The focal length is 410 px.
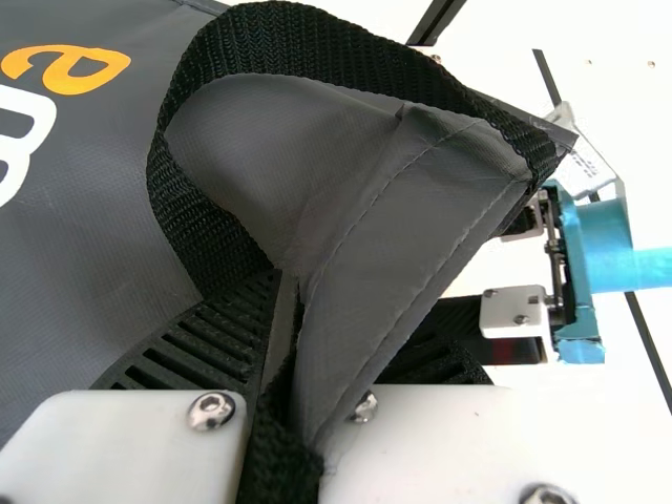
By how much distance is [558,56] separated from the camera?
0.535m

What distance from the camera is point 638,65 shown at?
579 millimetres

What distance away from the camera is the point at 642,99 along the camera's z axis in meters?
0.556

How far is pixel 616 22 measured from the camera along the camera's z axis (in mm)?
592

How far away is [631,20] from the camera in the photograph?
0.610 metres

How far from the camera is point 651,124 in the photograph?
21.45 inches

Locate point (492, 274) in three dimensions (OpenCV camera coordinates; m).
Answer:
(0.159, 0.029, 0.414)

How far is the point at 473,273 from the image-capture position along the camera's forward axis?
41.1cm

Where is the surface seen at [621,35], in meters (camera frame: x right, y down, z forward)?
(0.415, -0.306, 0.590)

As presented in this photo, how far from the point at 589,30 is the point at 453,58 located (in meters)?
0.243

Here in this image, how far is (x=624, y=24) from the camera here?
1.974 feet

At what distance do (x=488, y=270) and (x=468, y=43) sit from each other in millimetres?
281

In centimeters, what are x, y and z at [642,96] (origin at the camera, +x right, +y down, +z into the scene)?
(42.1, -20.6, 55.8)

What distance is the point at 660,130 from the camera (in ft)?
1.790
